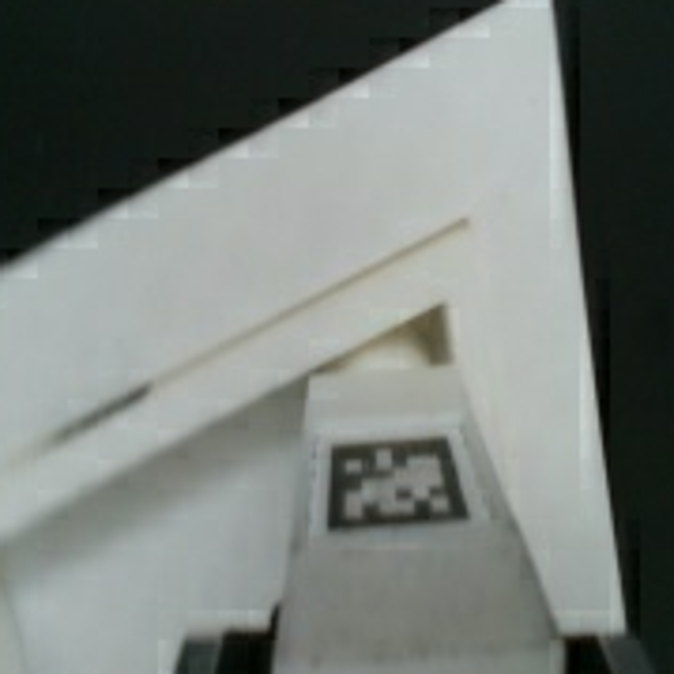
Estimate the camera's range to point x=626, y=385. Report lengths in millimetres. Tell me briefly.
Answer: Point x=626, y=385 lies at roughly 152 mm from the camera.
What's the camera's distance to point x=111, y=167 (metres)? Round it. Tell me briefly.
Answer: The distance from the camera to point x=111, y=167 is 0.15 m.
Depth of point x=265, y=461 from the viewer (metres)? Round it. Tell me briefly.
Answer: The distance between the lens and point x=265, y=461 is 0.16 m.
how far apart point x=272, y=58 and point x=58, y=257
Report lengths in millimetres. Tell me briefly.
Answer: The real-world distance between point x=272, y=58 and point x=58, y=257 is approximately 54 mm.
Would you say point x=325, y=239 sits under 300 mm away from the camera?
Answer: yes
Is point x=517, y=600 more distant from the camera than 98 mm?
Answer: no
